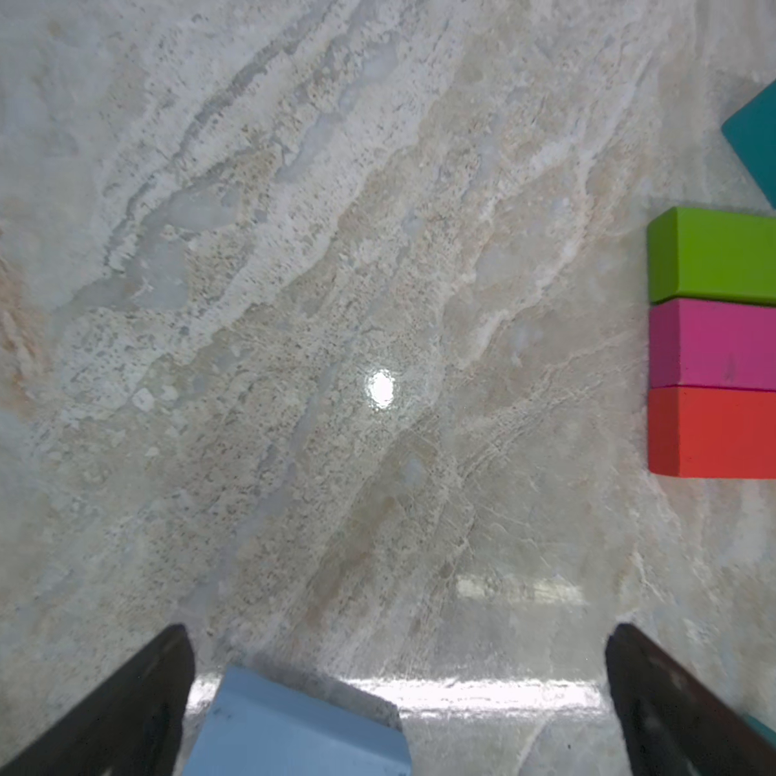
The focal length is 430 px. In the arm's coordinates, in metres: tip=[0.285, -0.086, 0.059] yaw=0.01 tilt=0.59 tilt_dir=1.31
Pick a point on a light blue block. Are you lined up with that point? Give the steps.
Light blue block: at (295, 725)
Going straight down, the gripper lands at: (377, 575)
Gap right in the picture: about -0.024 m
Gap up in the picture: about -0.033 m
Picture right, in the arm's axes = (cos(yaw), sin(yaw)) = (cos(0.01), sin(0.01)) = (1.000, 0.010)
Picture up, in the arm's axes = (-sin(yaw), cos(yaw)) = (-0.010, 1.000)
Move = gap right * picture right + gap up * picture up = -0.024 * (1.000, 0.010) + (-0.033) * (-0.010, 1.000) = (-0.024, -0.033) m
Target = tip + move = (0.285, -0.086) + (-0.024, -0.033) = (0.261, -0.119) m
Length of the move = sqrt((-0.024)^2 + (-0.033)^2) = 0.041 m
Lined up (within 0.02 m)? 0.041 >= 0.02, so no
